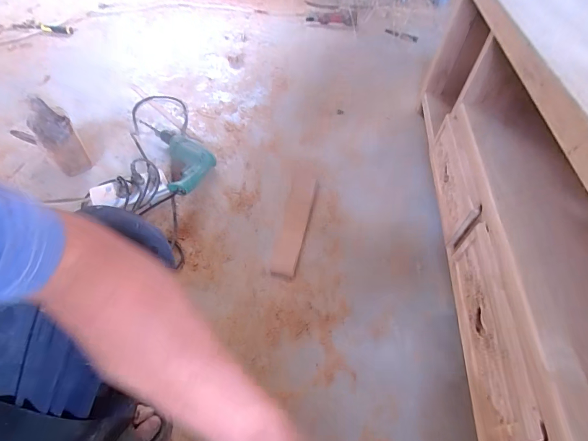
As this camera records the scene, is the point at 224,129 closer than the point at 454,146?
No

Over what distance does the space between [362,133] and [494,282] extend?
0.846 m

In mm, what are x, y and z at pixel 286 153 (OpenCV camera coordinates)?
(-27, -230, 1118)

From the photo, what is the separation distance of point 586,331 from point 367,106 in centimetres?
109.2

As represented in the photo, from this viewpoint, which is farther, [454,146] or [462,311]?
[454,146]

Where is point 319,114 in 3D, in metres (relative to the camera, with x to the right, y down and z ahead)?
(0.099, -0.407, 1.254)

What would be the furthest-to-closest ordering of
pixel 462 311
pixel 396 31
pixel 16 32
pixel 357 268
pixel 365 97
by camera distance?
pixel 396 31, pixel 16 32, pixel 365 97, pixel 357 268, pixel 462 311

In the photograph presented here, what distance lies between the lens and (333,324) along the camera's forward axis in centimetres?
70.7

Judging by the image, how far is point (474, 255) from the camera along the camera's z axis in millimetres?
653

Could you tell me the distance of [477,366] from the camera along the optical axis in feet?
1.833

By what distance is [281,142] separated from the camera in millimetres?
1175

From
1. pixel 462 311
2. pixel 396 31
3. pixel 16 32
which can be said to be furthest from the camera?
pixel 396 31

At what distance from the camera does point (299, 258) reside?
81.7cm

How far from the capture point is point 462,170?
0.783 meters

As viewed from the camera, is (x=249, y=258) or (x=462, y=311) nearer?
(x=462, y=311)

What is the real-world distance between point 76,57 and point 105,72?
0.722 feet

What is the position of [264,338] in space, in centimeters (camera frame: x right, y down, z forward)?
(-6.1, 24.6, 67.7)

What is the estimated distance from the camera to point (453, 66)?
117.1 centimetres

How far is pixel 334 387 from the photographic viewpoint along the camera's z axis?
2.090 ft

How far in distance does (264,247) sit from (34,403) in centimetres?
56.2

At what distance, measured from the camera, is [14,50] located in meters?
1.441

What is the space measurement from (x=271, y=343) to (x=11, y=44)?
1.772 m

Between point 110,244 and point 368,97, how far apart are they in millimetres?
1253
